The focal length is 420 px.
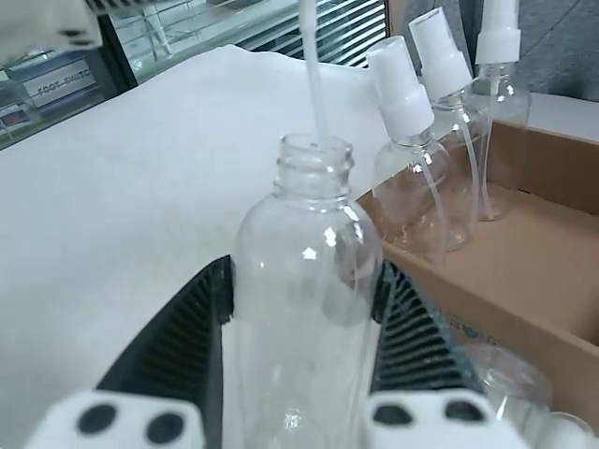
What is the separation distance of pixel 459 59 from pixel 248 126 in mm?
315

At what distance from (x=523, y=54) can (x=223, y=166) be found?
0.314m

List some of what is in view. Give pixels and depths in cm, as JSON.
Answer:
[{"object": "open bottle", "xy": [304, 338], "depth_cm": 13.1}]

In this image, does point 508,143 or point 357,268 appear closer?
point 357,268

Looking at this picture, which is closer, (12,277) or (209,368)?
(209,368)

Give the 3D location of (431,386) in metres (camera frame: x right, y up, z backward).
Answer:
(0.024, -0.032, -0.084)

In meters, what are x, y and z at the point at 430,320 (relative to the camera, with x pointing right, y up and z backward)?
(0.029, -0.023, -0.102)

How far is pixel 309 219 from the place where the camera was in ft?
0.387

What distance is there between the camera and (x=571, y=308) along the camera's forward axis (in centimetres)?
24.1

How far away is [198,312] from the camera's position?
0.107 metres

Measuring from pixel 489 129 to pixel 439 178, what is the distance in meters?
0.056

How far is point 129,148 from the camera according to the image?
50.3 cm

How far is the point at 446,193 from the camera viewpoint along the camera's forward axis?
251 millimetres

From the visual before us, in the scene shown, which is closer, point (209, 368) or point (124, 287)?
point (209, 368)

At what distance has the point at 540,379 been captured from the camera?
0.200 m

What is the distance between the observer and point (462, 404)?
7.7 cm

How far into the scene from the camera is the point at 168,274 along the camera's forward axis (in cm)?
31.6

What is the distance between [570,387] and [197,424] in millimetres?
183
